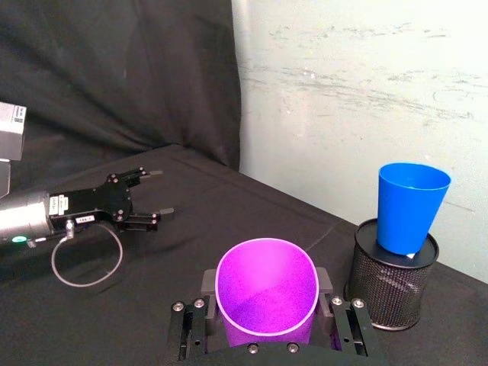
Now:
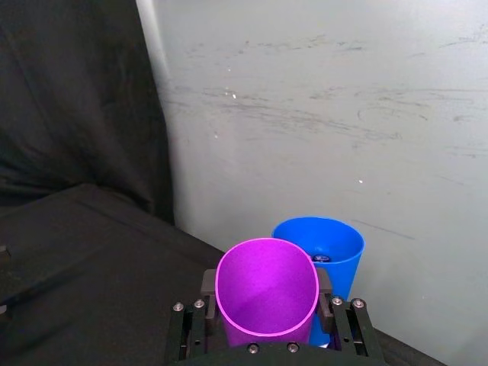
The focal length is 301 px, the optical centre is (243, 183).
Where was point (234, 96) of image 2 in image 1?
[312, 76]
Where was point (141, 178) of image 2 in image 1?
[221, 144]
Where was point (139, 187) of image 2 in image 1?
[219, 151]
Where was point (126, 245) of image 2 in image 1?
[224, 192]
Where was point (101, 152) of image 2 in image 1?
[193, 118]
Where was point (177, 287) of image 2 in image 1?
[273, 223]
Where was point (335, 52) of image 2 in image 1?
[418, 39]
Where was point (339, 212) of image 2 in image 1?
hidden
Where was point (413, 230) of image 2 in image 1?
[473, 202]
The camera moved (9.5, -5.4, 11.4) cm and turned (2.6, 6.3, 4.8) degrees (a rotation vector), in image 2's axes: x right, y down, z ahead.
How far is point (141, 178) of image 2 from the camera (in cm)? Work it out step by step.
Match in image 1: (221, 144)
Lens distortion: small
Without the rotation = (221, 144) rotated by (-2.6, -6.3, -4.8) degrees = (185, 161)
Parallax in x = 185 − 141 = 44 px
Pixels from centre = 185 − 243 = -58 px
Depth = (focal length × move right − pixels from centre × move ahead) ÷ parallax = (301 × 9.5 − (-58) × 11.4) ÷ 44 = (2859.5 − (-661.2)) ÷ 44 = 3520.7 ÷ 44 = 80.0 cm
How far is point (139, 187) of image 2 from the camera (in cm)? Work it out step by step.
Match in image 1: (219, 151)
Lens distortion: small
Without the rotation = (219, 151) rotated by (-2.6, -6.3, -4.8) degrees = (183, 168)
Parallax in x = 183 − 139 = 44 px
Pixels from centre = 183 − 243 = -60 px
Depth = (focal length × move right − pixels from centre × move ahead) ÷ parallax = (301 × 9.5 − (-60) × 11.4) ÷ 44 = (2859.5 − (-684)) ÷ 44 = 3543.5 ÷ 44 = 80.5 cm
